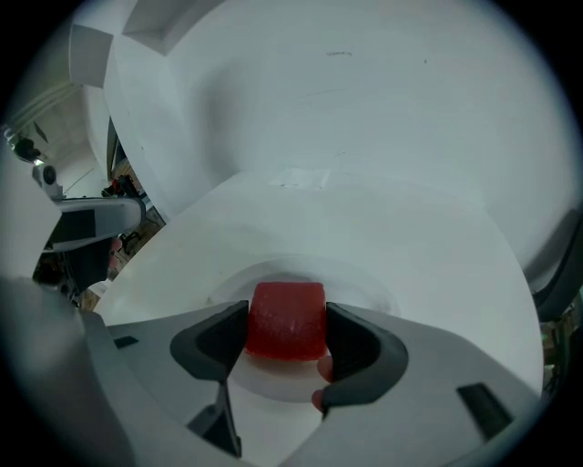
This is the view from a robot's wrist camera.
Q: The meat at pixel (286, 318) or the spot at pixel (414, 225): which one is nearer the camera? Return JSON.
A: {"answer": "meat at pixel (286, 318)"}
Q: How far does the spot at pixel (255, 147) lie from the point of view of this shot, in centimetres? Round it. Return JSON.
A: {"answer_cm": 37}
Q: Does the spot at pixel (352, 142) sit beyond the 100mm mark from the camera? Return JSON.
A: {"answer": true}
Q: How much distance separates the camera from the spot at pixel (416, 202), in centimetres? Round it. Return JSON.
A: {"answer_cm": 21}
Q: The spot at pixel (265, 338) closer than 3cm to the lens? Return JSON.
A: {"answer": false}
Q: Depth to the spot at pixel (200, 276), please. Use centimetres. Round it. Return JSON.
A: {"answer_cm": 17}
